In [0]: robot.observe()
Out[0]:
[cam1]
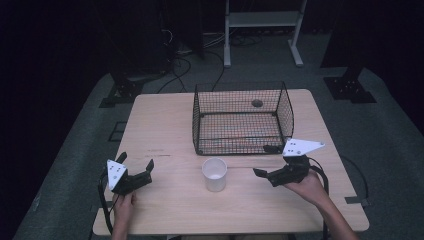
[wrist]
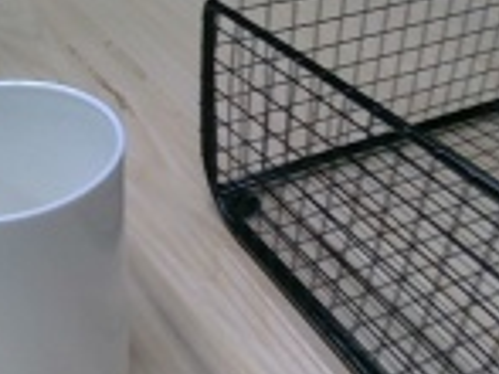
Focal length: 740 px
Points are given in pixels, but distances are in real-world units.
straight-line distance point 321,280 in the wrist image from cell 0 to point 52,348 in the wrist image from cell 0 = 13.4 centimetres.
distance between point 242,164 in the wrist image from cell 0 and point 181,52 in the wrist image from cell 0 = 13.0 centimetres.
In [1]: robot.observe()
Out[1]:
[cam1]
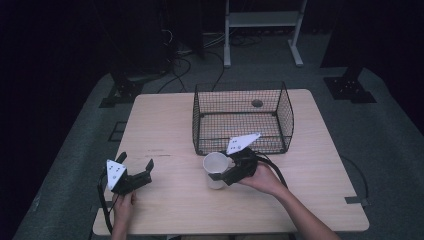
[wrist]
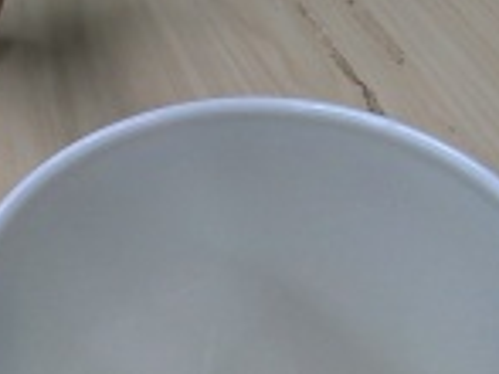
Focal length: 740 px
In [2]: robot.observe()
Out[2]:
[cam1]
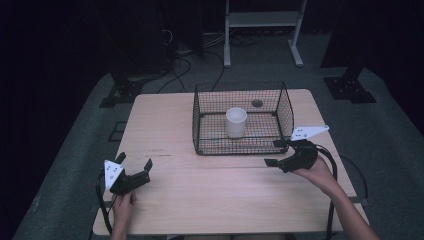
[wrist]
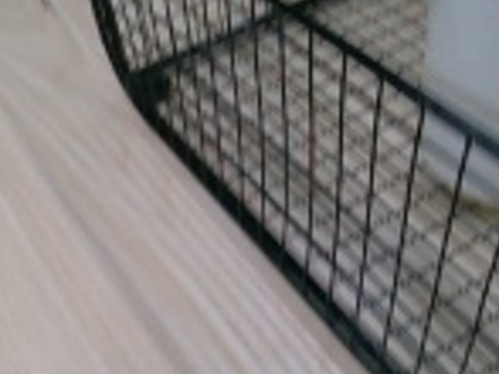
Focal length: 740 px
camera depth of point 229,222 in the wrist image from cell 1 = 9.7 centimetres.
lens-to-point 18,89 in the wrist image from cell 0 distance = 23.0 centimetres.
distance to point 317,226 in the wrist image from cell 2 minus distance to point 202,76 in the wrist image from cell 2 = -7.7 centimetres.
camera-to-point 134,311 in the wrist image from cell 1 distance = 9.8 centimetres.
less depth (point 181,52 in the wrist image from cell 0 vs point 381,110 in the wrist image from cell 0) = Point 381,110 in the wrist image from cell 0.
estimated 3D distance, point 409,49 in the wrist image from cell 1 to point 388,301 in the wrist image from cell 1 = 26.2 centimetres.
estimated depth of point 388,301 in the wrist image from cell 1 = 9.9 centimetres.
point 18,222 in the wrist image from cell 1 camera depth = 7.9 centimetres.
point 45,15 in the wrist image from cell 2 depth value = 40.8 centimetres.
